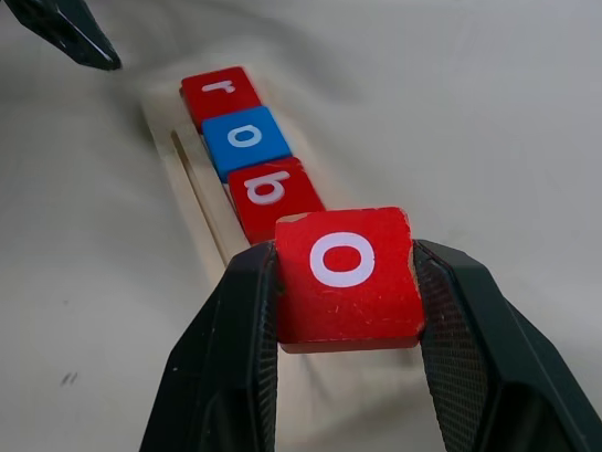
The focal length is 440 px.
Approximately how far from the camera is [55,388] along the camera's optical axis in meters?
0.133

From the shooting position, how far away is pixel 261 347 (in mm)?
66

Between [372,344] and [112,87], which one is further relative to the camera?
[112,87]

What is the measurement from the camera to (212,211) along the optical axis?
6.54 inches

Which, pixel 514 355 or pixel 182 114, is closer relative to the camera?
pixel 514 355

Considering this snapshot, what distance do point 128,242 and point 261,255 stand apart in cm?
8.8

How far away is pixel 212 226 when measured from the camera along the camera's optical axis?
163mm

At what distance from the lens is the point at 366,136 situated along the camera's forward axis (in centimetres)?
19.5

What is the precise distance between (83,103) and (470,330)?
0.198m

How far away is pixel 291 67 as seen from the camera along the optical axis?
220 millimetres

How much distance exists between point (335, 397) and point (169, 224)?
0.277ft

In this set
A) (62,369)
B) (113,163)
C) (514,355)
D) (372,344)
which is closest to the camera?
(514,355)

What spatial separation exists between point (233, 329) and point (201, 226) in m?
0.099

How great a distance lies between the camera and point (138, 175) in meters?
0.178

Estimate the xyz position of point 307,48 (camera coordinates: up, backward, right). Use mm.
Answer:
(94, -228, 4)

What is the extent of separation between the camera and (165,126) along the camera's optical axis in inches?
7.51

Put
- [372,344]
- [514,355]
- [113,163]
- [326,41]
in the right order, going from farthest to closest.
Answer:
[326,41], [113,163], [372,344], [514,355]

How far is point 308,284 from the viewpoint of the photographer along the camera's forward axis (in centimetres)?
9.4

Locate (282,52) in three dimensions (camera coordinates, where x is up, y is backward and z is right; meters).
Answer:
(0.090, -0.226, -0.010)

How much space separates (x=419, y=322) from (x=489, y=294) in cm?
1.9

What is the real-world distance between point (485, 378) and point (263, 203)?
0.110m

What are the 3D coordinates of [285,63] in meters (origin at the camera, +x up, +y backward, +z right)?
(0.083, -0.221, -0.008)

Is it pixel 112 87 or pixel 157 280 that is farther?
pixel 112 87
